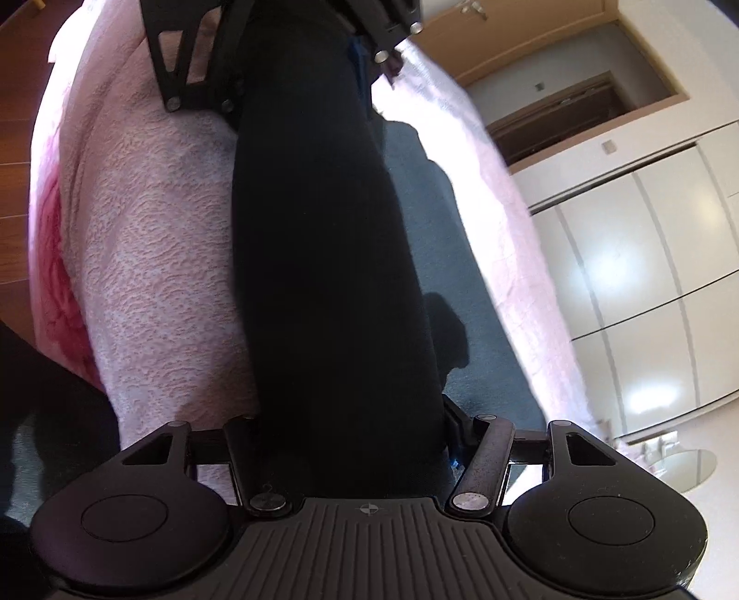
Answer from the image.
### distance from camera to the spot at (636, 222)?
Its depth is about 66.6 inches.

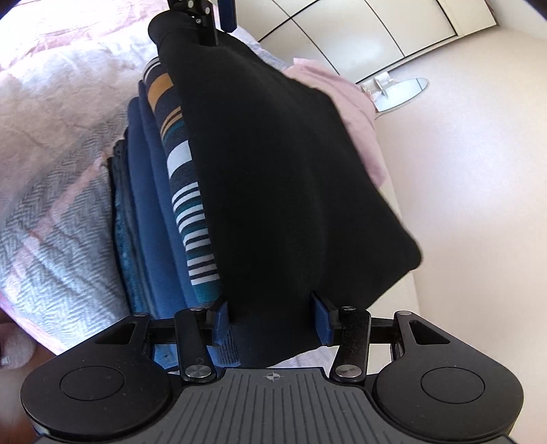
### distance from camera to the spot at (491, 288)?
Its depth is about 20.6 inches.

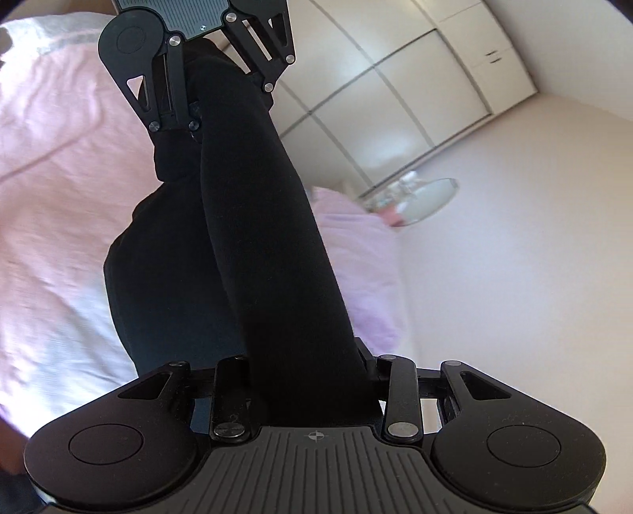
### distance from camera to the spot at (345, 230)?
Its depth is about 46.2 inches.

